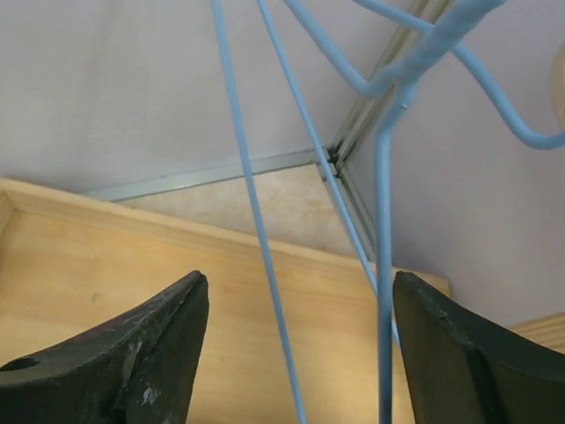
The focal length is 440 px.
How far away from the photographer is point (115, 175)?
59.2cm

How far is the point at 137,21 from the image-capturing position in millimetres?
408

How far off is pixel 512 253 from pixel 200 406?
1.277 ft

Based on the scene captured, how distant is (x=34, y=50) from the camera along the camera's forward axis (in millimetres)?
400

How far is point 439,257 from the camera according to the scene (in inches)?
23.07

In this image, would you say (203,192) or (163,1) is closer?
(163,1)

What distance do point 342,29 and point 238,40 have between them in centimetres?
12.2

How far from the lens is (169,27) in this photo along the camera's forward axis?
425 millimetres

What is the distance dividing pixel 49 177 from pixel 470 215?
515mm

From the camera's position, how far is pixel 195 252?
56.8 cm

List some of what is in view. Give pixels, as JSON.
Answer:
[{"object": "hanging blue hanger", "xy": [383, 277]}]

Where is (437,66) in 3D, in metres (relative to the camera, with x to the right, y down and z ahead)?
(0.186, -0.174, 0.513)

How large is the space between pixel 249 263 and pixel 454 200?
275 millimetres

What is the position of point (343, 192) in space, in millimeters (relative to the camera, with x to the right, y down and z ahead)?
(98, -31, 695)

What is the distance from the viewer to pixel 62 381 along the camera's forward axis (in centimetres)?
6.3

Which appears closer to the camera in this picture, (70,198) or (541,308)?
(541,308)

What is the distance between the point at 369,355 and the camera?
22.03 inches
